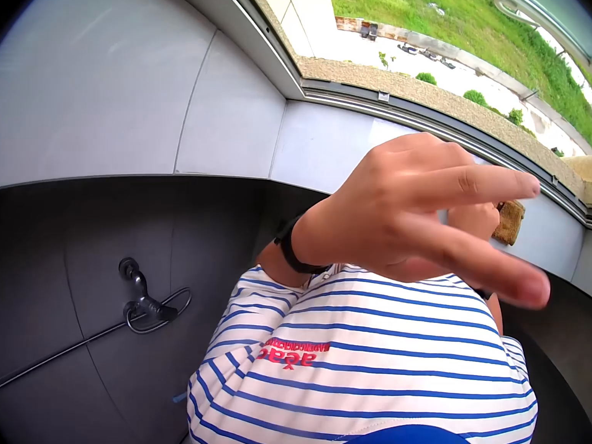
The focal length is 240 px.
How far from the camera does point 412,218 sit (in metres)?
0.104

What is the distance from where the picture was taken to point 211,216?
920 mm

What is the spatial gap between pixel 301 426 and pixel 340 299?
12.2 centimetres

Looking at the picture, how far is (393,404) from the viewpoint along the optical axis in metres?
0.120

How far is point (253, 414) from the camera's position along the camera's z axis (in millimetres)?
131

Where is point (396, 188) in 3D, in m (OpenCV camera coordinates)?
(0.052, -0.018, 0.114)

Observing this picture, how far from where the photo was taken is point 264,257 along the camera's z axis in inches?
12.31

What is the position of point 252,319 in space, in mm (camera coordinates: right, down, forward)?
(-46, 101, 228)

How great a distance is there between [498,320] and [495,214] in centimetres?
19.1

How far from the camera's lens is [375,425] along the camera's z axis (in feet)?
0.356

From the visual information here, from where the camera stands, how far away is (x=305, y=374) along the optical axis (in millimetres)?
154

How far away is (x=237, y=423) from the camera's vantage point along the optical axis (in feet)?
0.411

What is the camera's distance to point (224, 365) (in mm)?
177

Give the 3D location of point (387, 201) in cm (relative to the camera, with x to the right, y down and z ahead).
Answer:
(4.8, -1.1, 11.7)

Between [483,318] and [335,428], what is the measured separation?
188 millimetres

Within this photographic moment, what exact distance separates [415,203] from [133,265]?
0.675m
